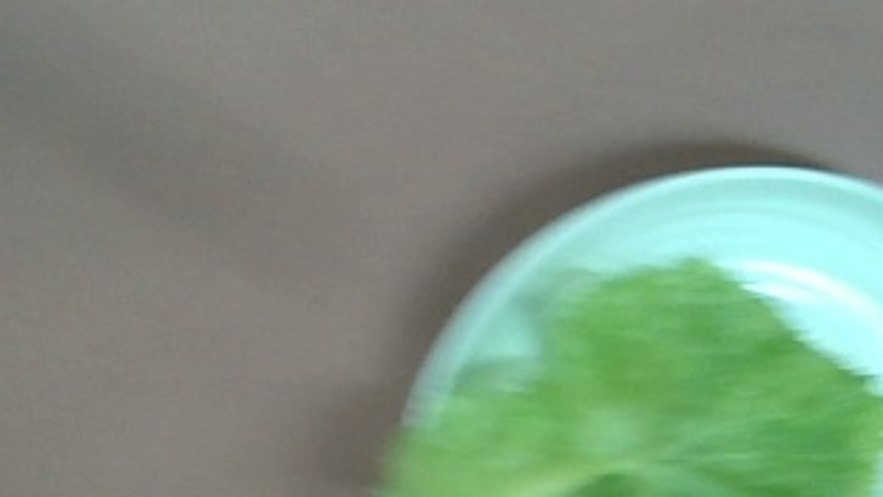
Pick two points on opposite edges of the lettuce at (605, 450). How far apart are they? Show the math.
Physical size ~ 14.3 cm
Edges: (416, 420), (876, 493)
Apparent size = sqrt((876 - 416)**2 + (493 - 420)**2) = 466 px
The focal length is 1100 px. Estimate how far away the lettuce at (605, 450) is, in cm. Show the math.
Distance from the camera = focal length * physical size / apparent size = 1100 * 14.3 / 466 = 33.8 cm
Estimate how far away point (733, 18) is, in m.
0.323
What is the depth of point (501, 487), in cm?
31.8
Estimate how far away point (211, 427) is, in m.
0.356
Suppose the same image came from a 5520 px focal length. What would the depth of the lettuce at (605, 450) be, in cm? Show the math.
Distance from the camera = focal length * physical size / apparent size = 5520 * 14.3 / 466 = 169.4 cm
